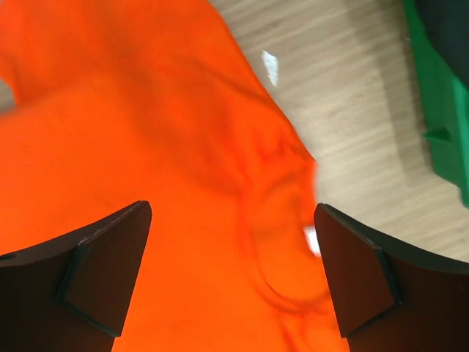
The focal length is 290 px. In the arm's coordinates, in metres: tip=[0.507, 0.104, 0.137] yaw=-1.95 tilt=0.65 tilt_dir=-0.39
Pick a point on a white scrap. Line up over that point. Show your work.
White scrap: pixel (271, 66)
Going straight down, the gripper lands at: (232, 166)
Error right in the image: about 0.033 m
Error up in the image: about 0.087 m
Image right, in the arm's axes = (cos(yaw), sin(yaw)) = (cos(-1.95), sin(-1.95)) = (-0.370, -0.929)
Image up, in the arm's axes = (-sin(yaw), cos(yaw)) = (0.929, -0.370)
Move = error right * image right + error up * image up = 0.033 * (-0.370, -0.929) + 0.087 * (0.929, -0.370) = (0.069, -0.063) m
Target = tip + move = (0.507, 0.104) + (0.069, -0.063) = (0.576, 0.041) m
Length of the move = sqrt(0.069^2 + (-0.063)^2) = 0.093 m
Already lined up (within 0.02 m)? 0.093 >= 0.02, so no
